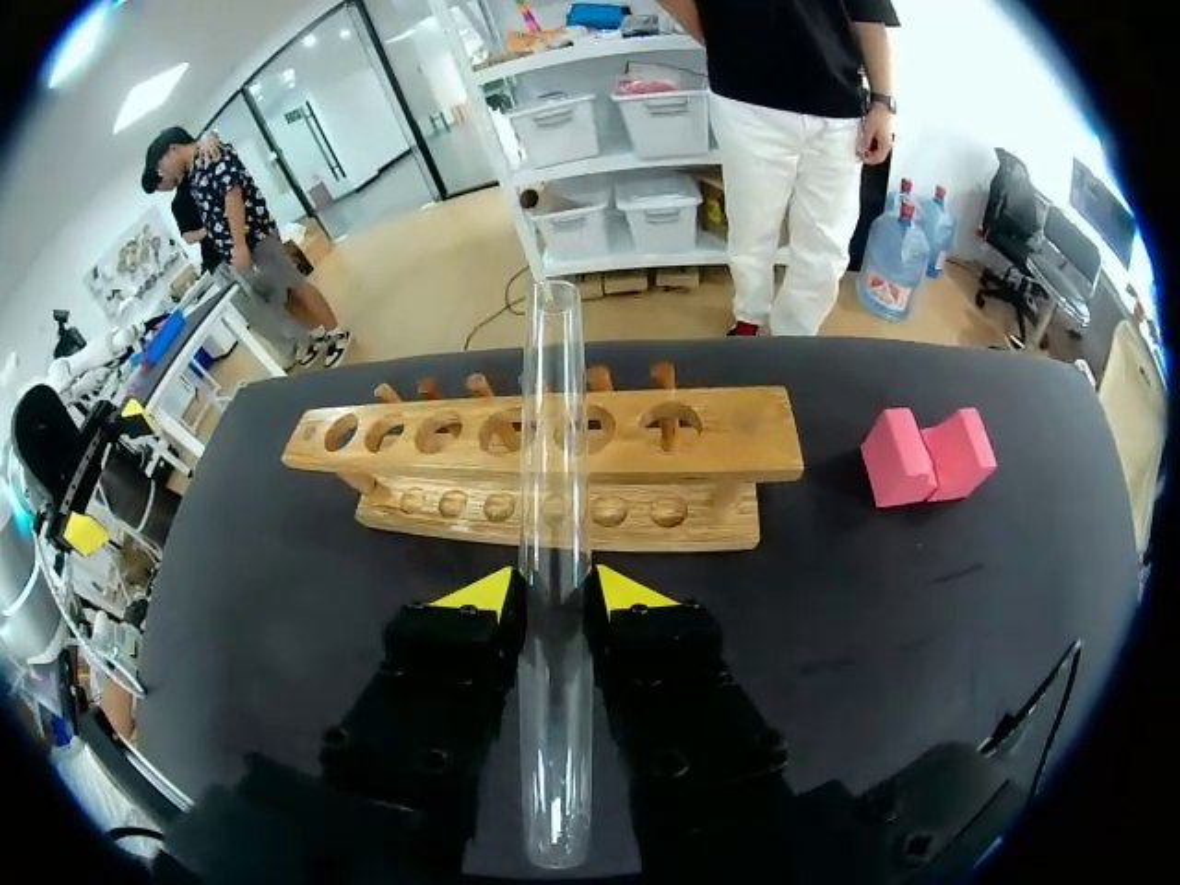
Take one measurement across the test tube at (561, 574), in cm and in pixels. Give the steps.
Real size ~ 1.8 cm
Endpoints: (520, 575), (587, 574)
Size in pixels = sqrt((587 - 520)**2 + (575 - 574)**2) = 67 px
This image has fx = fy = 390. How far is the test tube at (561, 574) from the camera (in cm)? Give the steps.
Depth = focal length * real size / size in pixels = 390 * 1.8 / 67 = 10.5 cm
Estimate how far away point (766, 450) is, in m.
0.11
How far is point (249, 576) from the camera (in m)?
0.23
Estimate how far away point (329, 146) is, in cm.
277.6
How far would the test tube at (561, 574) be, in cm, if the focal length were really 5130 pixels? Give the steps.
Depth = focal length * real size / size in pixels = 5130 * 1.8 / 67 = 137.8 cm
